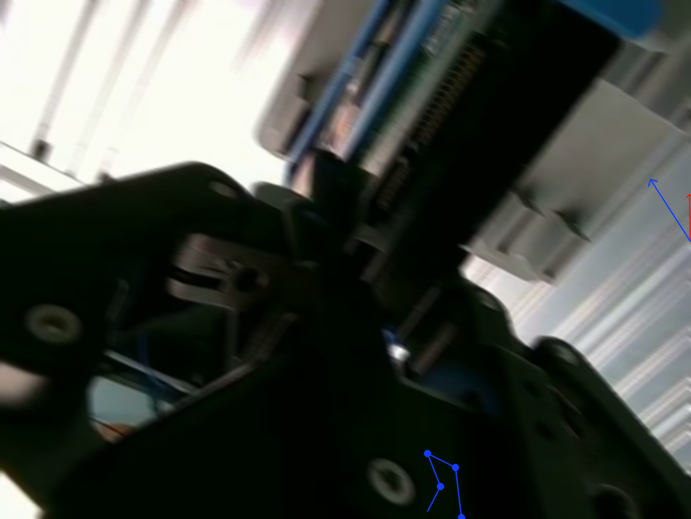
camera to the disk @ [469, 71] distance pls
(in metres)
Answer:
0.110 metres.
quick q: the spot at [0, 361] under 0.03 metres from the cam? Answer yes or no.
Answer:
No.
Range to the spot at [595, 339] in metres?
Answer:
0.410 metres.
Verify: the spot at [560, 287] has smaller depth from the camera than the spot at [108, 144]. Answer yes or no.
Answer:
No.
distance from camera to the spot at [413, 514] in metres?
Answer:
0.064 metres.
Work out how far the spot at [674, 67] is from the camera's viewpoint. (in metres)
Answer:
0.302 metres.
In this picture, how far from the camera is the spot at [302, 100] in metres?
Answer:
0.299 metres.
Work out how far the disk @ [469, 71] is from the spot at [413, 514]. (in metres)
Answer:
0.081 metres.
